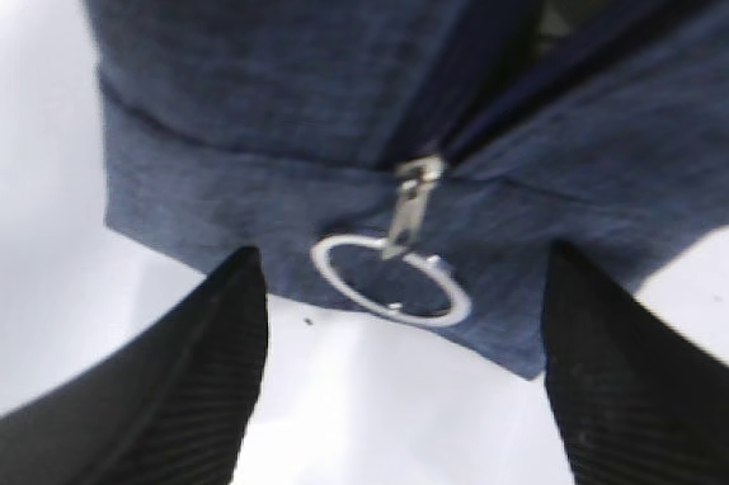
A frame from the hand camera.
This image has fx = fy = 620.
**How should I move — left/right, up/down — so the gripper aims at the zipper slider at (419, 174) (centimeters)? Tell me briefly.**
Roughly 0.2 centimeters to the right and 3.1 centimeters up.

